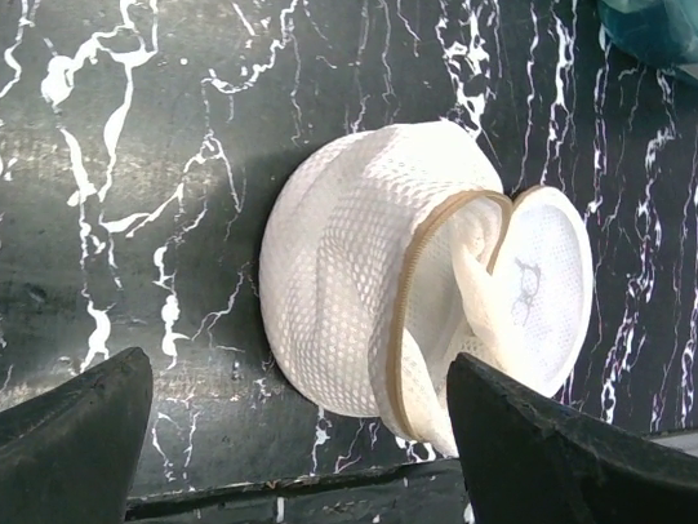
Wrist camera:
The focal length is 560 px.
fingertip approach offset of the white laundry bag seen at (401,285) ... 3.8 cm
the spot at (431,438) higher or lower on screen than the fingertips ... lower
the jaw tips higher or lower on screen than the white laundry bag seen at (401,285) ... lower
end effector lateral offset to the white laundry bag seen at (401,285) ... 3.4 cm to the right
